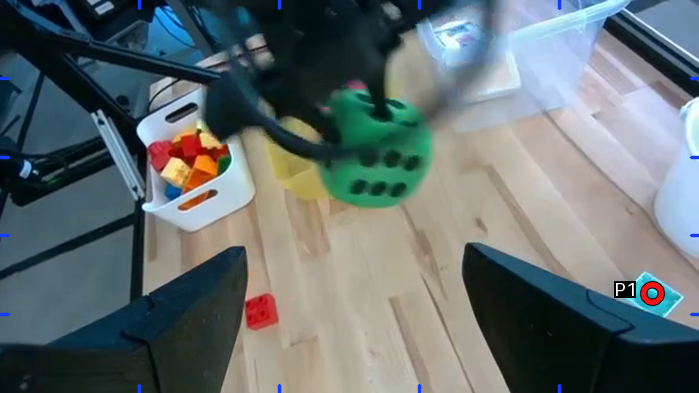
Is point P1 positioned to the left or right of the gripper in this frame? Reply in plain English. Easy: right.
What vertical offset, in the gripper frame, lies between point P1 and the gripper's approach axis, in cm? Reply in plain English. Jog 13.2 cm down.
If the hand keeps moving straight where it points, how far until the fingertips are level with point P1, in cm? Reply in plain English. Approximately 18.0 cm.
